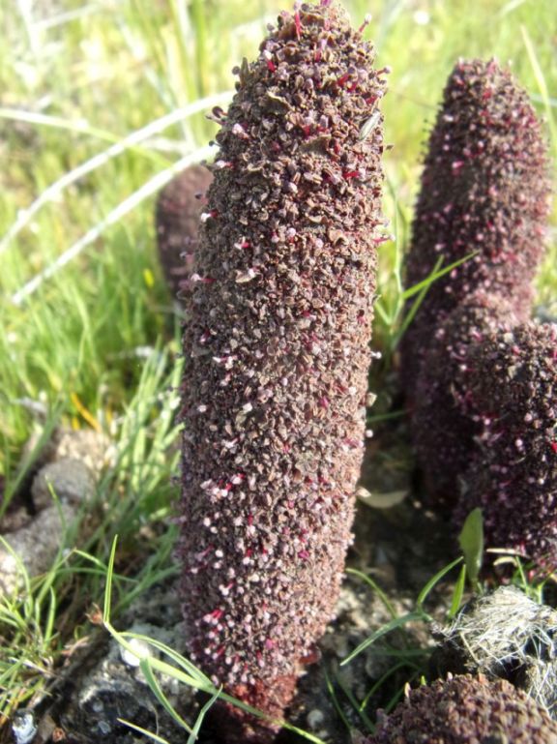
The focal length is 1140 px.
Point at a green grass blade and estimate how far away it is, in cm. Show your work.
Position in the image: (384, 632)
Edges: (340, 662), (460, 559)
Size in the image = sqrt((460 - 340)**2 + (662 - 559)**2) = 158 px
True size ~ 3.5 cm
Distance = focal length * true size / size in the image = 1140 * 3.5 / 158 = 25.3 cm
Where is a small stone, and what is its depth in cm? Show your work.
Position in the image: (63, 483)
Edges: (31, 491), (94, 476)
Size in the image = sqrt((94 - 31)**2 + (491 - 476)**2) = 65 px
True size ~ 1.7 cm
Distance = focal length * true size / size in the image = 1140 * 1.7 / 65 = 29.8 cm
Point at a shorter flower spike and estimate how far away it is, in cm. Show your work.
Position in the image: (479, 202)
Edges: (412, 397), (502, 69)
Size in the image = sqrt((502 - 412)**2 + (397 - 69)**2) = 340 px
True size ~ 8.3 cm
Distance = focal length * true size / size in the image = 1140 * 8.3 / 340 = 27.8 cm
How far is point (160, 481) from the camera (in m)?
0.30
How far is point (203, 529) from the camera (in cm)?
23.6
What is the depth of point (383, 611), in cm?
27.8
